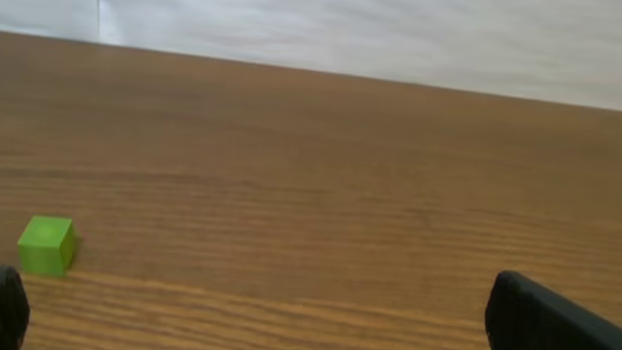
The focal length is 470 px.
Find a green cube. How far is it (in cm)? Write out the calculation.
Position in the image: (46, 239)
Opposite edges: (46, 216), (46, 274)
Apparent size = 274 − 216 = 58 px
Real size ≈ 3.8 cm
Depth = focal length × real size / apparent size = 470 × 3.8 / 58 = 30.8 cm
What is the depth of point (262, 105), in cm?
53.6
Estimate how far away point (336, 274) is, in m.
0.332
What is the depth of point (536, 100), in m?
0.637
